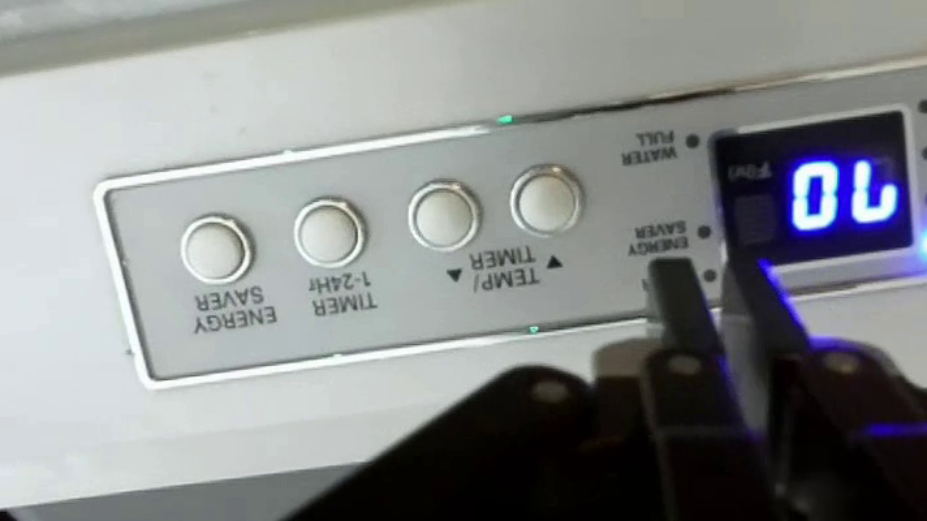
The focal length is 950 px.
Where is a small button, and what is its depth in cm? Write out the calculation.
Position in the image: (326, 223)
Edge pixels: (294, 233), (363, 233)
Size in pixels = 363 - 294 = 69 px
Real size ≈ 1.5 cm
Depth = focal length * real size / size in pixels = 950 * 1.5 / 69 = 20.7 cm
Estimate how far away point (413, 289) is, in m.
0.213
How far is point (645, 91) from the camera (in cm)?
20.2
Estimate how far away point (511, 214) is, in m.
0.208
